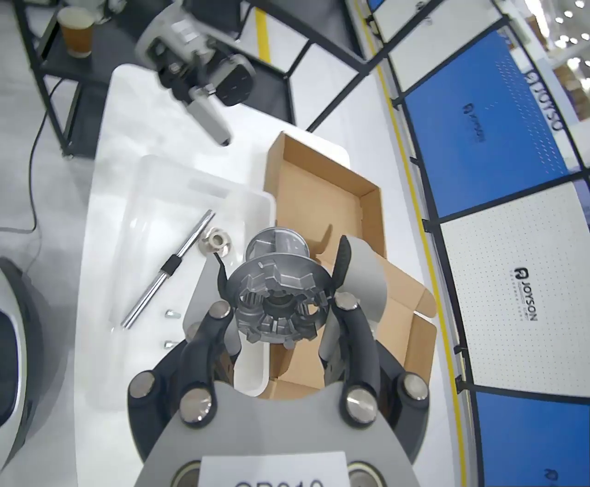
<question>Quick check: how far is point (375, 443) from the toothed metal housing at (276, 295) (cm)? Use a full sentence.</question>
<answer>The segment joining point (375, 443) and the toothed metal housing at (276, 295) has a length of 7.3 cm.</answer>
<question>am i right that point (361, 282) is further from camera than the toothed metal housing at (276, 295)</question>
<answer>No</answer>
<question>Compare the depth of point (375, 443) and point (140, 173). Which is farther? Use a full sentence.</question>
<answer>Comparing how far point (375, 443) and point (140, 173) are from the camera, the farther is point (140, 173).</answer>
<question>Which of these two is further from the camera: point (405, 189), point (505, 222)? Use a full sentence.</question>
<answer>Of the pair point (405, 189) and point (505, 222), the one farther out is point (405, 189).</answer>
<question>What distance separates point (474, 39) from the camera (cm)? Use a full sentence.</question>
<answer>From the lens, point (474, 39) is about 163.6 cm away.</answer>
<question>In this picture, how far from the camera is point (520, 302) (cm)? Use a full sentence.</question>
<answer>From the viewpoint of this photo, point (520, 302) is 141.1 cm away.</answer>
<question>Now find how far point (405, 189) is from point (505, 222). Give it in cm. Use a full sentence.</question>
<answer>The vector from point (505, 222) to point (405, 189) has a length of 79.8 cm.</answer>
